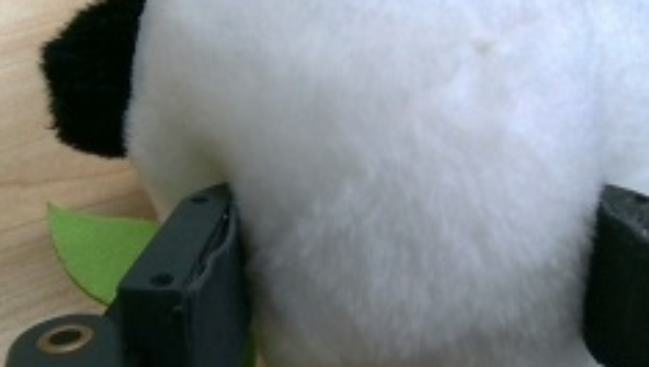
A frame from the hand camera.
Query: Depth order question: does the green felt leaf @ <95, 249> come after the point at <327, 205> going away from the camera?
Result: Yep
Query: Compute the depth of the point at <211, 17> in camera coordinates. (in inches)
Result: 4.2 inches
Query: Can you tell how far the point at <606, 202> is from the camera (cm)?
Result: 8.4 centimetres
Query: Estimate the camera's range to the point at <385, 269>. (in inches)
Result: 3.7 inches
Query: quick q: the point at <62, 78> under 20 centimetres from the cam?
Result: Yep
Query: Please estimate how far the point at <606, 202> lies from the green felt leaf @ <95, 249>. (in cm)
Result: 10.8 centimetres
